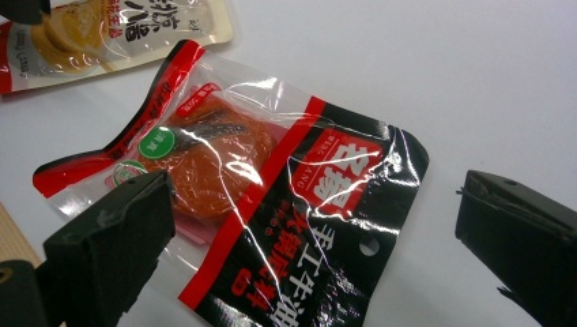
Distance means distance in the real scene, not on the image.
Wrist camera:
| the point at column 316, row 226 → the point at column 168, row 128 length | 3 inches. |
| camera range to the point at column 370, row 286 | 5 inches. |
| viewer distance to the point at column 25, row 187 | 6 inches. |
